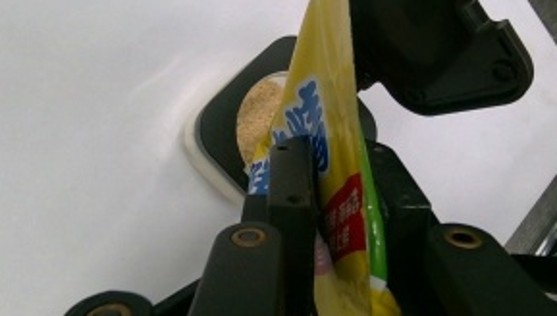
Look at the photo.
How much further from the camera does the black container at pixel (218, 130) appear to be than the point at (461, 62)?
28 millimetres more distance.
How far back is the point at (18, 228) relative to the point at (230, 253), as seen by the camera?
The point at (18, 228) is farther by 161 millimetres.
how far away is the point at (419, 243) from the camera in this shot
Around 80 millimetres.
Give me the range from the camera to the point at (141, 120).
It's roughly 252 millimetres from the lens.
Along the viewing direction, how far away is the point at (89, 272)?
I'd estimate 242 millimetres.
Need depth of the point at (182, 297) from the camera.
Its depth is about 74 millimetres.
